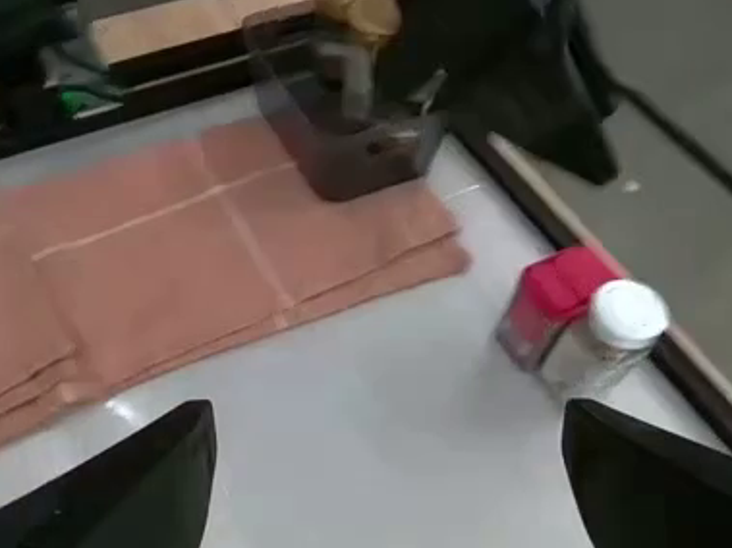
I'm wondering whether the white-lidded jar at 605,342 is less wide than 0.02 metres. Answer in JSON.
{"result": false}
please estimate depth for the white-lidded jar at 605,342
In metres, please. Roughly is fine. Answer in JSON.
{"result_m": 0.40}
